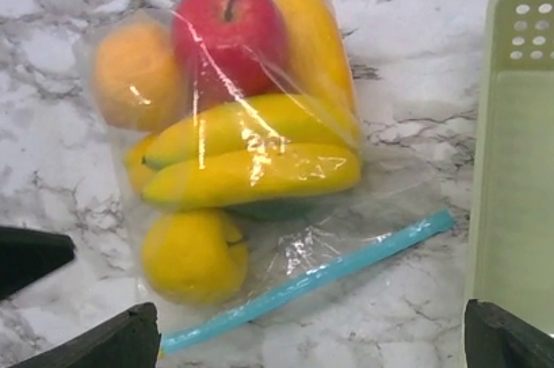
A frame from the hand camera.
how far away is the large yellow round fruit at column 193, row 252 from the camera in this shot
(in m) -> 0.365 metres
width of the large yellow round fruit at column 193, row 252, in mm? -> 75 millimetres
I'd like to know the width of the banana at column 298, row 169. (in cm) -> 3.2 centimetres
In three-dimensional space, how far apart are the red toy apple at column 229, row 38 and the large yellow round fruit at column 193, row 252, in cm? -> 14.2 centimetres
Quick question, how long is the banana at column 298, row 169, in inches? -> 6.1 inches
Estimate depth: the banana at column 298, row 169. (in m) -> 0.350 metres
